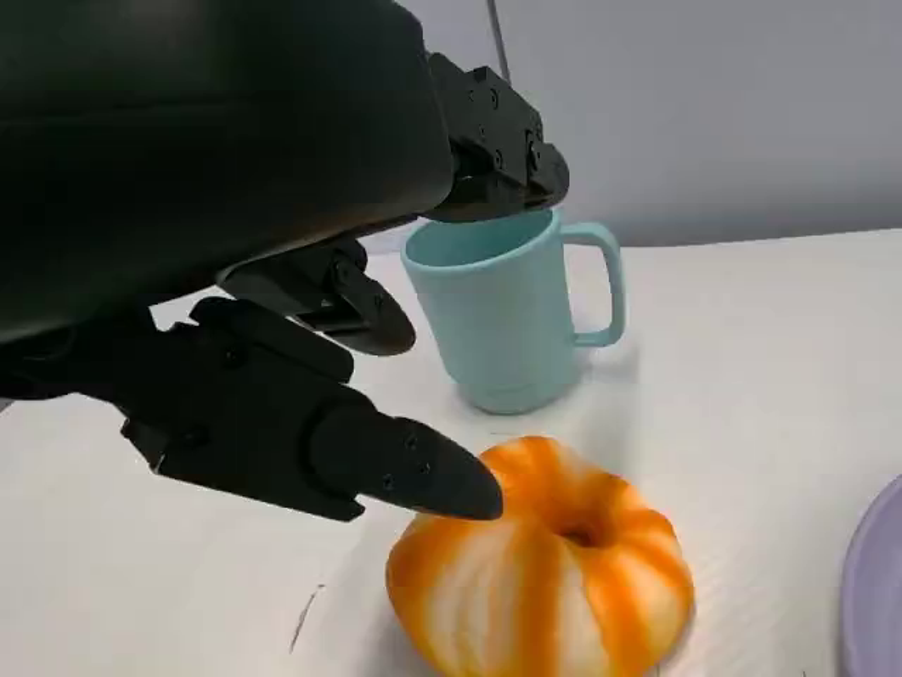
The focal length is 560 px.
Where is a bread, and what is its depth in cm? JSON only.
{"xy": [543, 584], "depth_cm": 17.4}
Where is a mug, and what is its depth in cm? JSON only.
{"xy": [510, 315], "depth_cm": 26.3}
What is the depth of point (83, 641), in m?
0.257
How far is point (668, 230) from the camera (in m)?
0.444
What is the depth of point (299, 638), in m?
0.230
